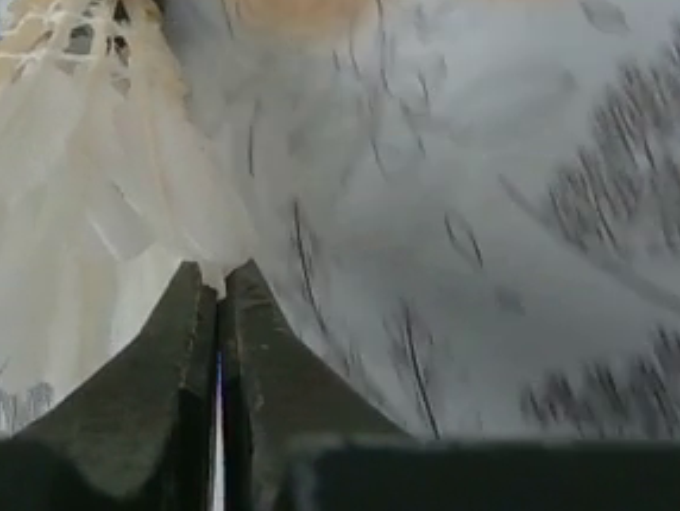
[request] Kindly provide the distance between the spot at pixel (664, 196) and the spot at pixel (279, 29). Give it in cm. Round it.
[reply] 7
[request] I'd like the distance from the camera to the spot at pixel (474, 386). Give it in cm. Round it.
[reply] 14
[request] From where this photo was taken, how far away is the spot at pixel (279, 29)? Give it in cm. Round it.
[reply] 16
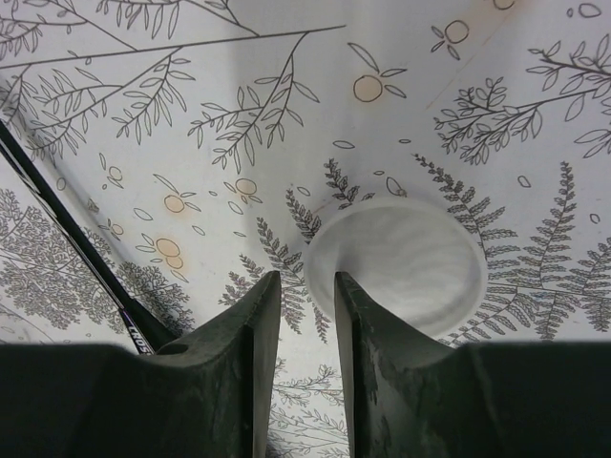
[request] Kindly provide the distance between the spot at pixel (52, 244) and the spot at pixel (561, 60). Give it in cm. Round it.
[reply] 22
[request] I'd like the distance from the camera to the spot at pixel (326, 247). Give it in cm. Round it.
[reply] 15
[request] From where this photo was taken, how far away is the spot at pixel (342, 202)? Give it in cm. Round it.
[reply] 13
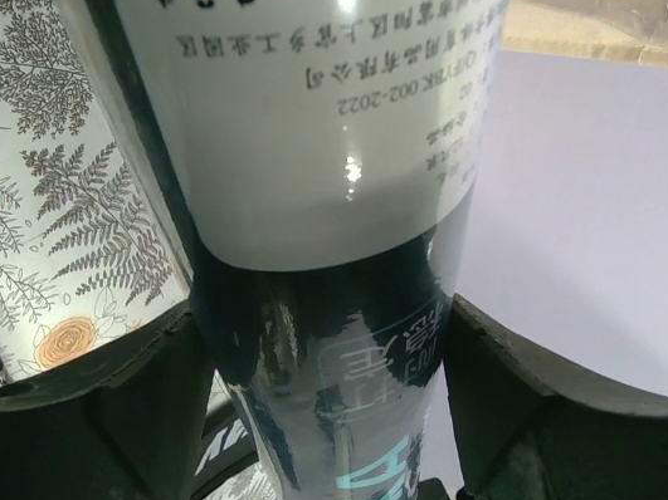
[request] Kindly provide the distance between the spot at pixel (551, 447) and the spot at pixel (332, 76). Give it in cm. Round it.
[reply] 6
[request] I'd like the distance from the camera to the spot at pixel (551, 447). Give it in cm. Round it.
[reply] 7
[request] From where this photo was taken, how far away is the spot at pixel (552, 99)? Give it in cm. Round it.
[reply] 64
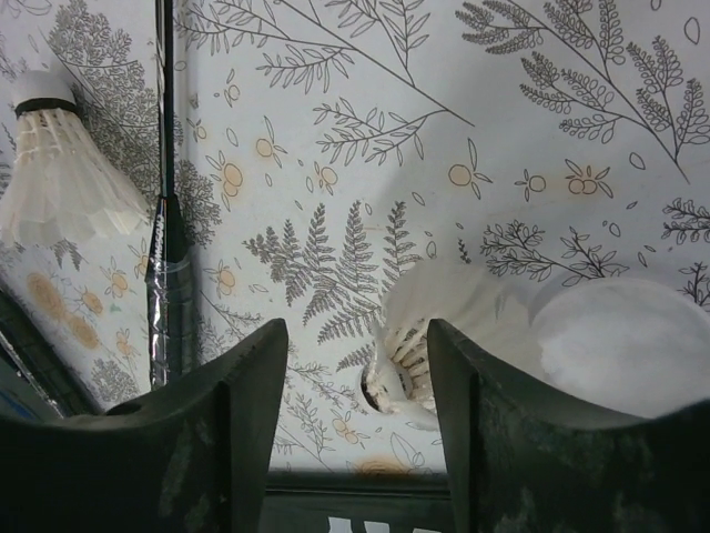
[request] Kindly provide the distance between the spot at pixel (422, 302) and the spot at pixel (316, 327). Give it in cm. Round it.
[reply] 7
[request] I'd like the distance from the camera to the spot at pixel (385, 441). Give it in cm. Round it.
[reply] 24
[request] From where this photo was taken, how far away is the spot at pixel (413, 312)? Give it in cm. Round it.
[reply] 17
